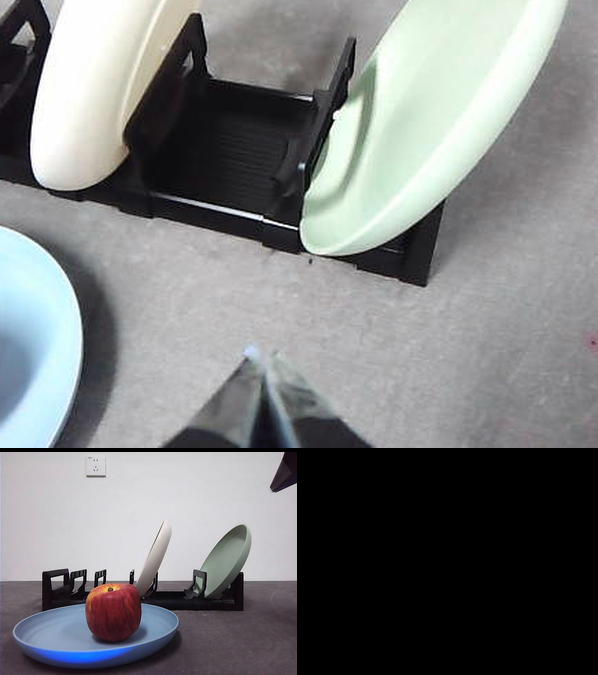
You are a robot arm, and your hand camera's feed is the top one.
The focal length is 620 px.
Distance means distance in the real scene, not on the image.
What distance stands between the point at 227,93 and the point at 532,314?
9.93 inches

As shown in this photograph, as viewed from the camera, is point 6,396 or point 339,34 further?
point 339,34

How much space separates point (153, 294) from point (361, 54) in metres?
0.25

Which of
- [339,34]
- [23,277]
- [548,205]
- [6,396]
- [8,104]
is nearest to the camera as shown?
[6,396]

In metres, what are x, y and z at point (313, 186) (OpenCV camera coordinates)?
(0.009, -0.024, 0.397)

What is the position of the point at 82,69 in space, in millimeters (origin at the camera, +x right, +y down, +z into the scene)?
(-94, -68, 269)

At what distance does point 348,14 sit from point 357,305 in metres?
0.26

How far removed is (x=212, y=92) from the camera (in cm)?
45.0

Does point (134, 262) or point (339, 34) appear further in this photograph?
point (339, 34)

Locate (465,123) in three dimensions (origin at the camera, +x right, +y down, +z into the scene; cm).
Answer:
(6.2, -3.7, 23.6)

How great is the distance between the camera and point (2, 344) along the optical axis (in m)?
0.35

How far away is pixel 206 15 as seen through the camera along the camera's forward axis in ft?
1.72

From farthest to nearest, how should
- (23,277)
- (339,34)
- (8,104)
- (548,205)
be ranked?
(339,34) > (8,104) > (548,205) > (23,277)

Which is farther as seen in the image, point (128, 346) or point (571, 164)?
point (571, 164)

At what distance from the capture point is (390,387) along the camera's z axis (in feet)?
1.10

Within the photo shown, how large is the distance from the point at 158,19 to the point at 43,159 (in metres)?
0.09

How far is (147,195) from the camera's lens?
392mm

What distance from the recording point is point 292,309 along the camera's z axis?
1.200 feet

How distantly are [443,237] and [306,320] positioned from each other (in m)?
0.10

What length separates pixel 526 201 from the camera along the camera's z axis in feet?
1.30

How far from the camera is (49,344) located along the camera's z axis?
0.35 metres

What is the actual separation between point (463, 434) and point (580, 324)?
94 millimetres

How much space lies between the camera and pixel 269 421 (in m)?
0.11
